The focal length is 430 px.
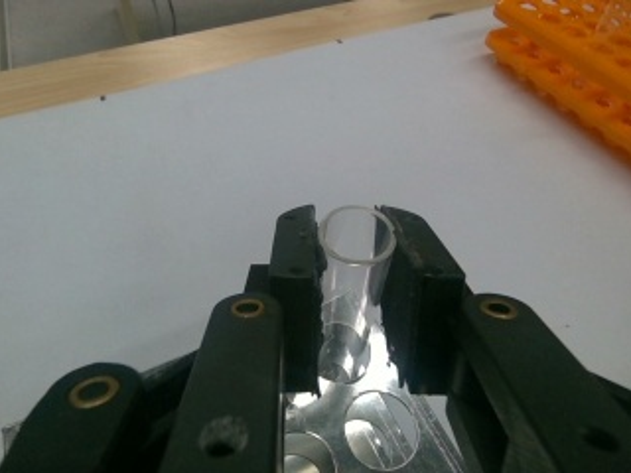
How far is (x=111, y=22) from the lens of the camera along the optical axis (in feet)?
5.658

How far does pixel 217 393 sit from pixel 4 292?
8.02 inches

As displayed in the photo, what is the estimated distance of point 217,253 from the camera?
0.744 ft

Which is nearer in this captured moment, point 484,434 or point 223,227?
point 484,434

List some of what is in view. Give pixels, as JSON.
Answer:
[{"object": "glass tube", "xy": [355, 270]}]

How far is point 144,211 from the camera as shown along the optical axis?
0.240 metres

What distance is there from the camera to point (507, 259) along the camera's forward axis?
0.237 metres

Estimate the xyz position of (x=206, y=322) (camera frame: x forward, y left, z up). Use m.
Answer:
(0.202, 0.052, -0.041)

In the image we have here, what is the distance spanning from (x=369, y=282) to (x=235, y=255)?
0.145m

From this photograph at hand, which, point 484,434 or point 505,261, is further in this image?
point 505,261

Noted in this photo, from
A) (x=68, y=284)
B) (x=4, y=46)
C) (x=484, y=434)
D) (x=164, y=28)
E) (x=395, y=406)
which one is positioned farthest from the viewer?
(x=4, y=46)

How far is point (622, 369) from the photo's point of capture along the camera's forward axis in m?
0.201

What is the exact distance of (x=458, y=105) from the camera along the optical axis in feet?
1.058

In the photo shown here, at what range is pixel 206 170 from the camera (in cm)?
26.4

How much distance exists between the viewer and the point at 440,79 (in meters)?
0.342

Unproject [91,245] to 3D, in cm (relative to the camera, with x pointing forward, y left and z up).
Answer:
(22.4, 12.0, -0.5)

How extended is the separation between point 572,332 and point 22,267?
278mm

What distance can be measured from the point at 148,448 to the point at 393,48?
14.77 inches
